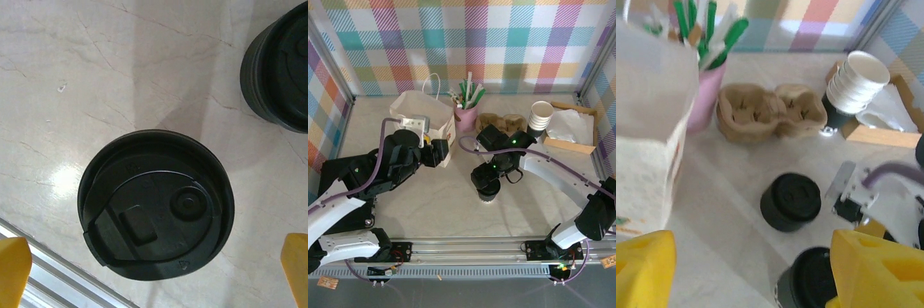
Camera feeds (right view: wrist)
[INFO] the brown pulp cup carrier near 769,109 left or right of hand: Right.
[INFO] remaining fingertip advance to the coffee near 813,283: 13.7cm.
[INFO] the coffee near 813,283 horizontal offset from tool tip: Right: 7.0cm.
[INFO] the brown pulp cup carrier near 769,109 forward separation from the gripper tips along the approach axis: 42.2cm.
